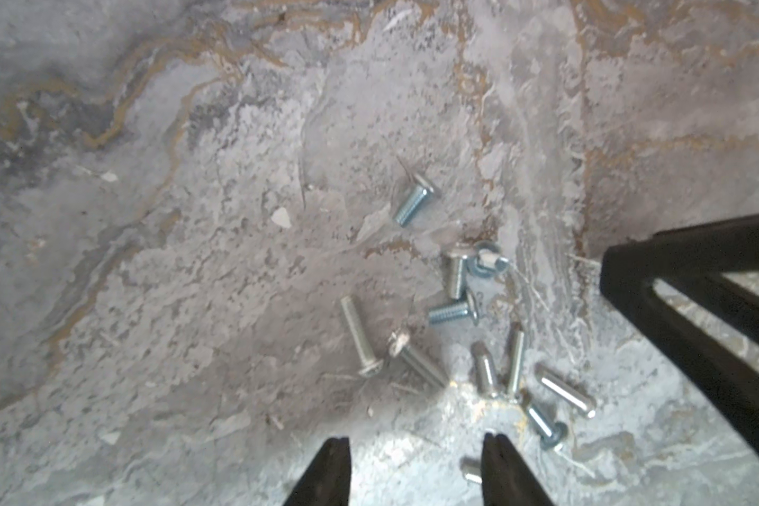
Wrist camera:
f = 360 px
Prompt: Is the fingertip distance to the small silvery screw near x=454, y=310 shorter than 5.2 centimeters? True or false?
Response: True.

